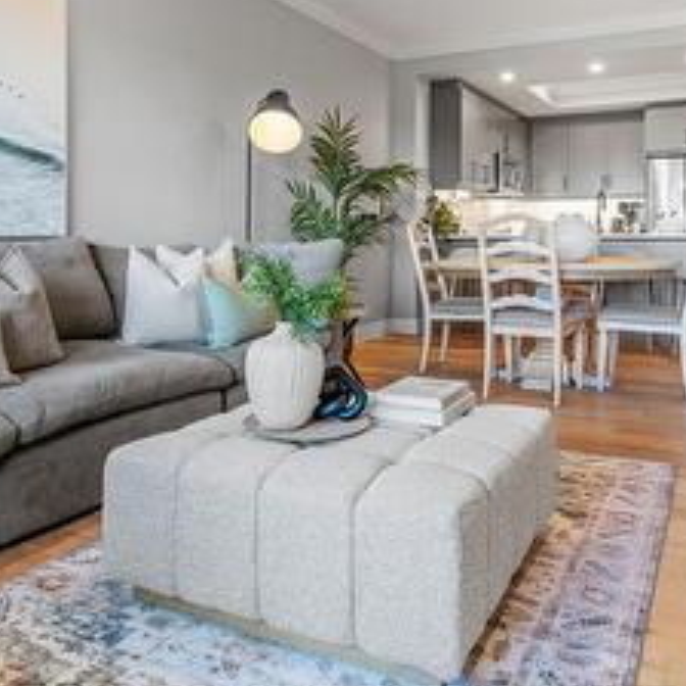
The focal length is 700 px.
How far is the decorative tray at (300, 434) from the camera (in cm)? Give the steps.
Endpoints: (242, 429), (369, 430)
True span ≈ 31.5 cm
Span in pixels = sqrt((369 - 242)^2 + (430 - 429)^2) = 127 px
Depth = focal length * true span / span in pixels = 700 * 31.5 / 127 = 173.6 cm
